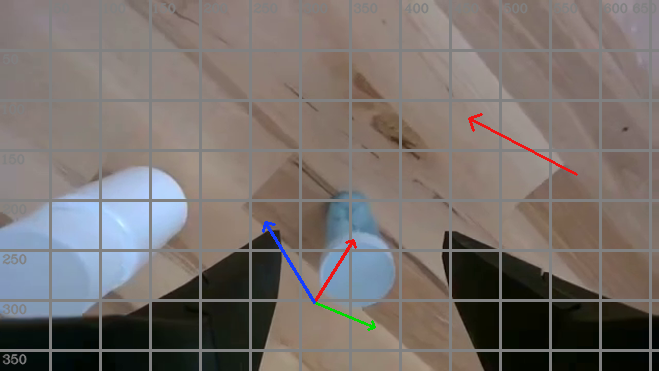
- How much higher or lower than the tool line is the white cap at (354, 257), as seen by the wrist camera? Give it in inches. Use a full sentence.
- In the eye-in-hand camera, the up/down gap between the gripper's aim and the white cap at (354, 257) is 0.3 in down.
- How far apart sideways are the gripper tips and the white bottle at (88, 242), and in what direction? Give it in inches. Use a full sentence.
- The lateral offset of the white bottle at (88, 242) from the gripper fingertips is 3.6 in to the left.
